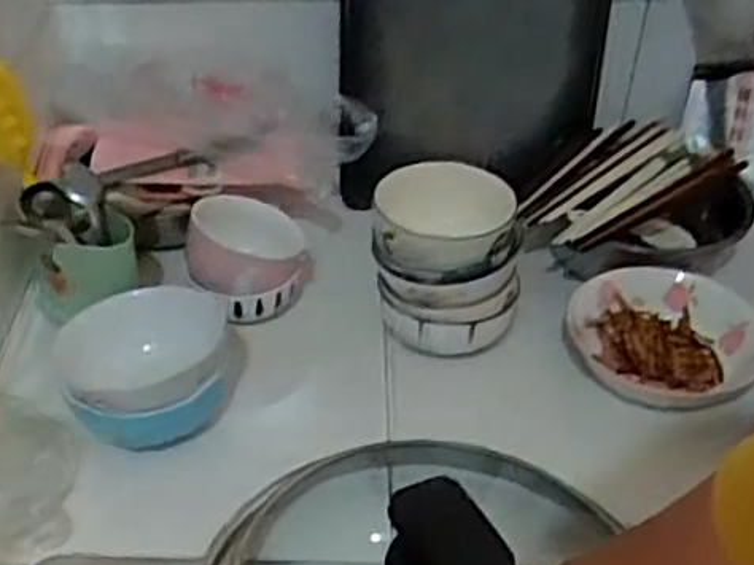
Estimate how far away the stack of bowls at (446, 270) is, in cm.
88.0
